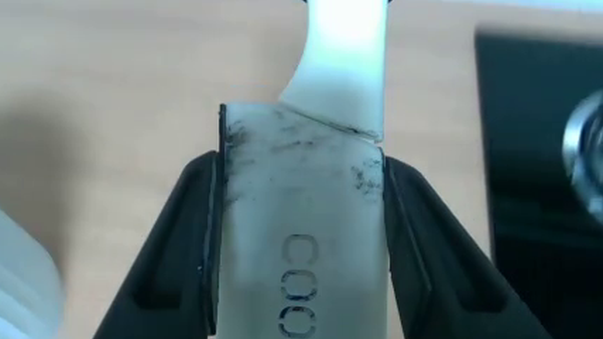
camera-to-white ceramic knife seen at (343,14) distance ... 13.2cm.
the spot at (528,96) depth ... 48.0cm.
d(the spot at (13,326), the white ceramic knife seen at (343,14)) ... 28.1cm.
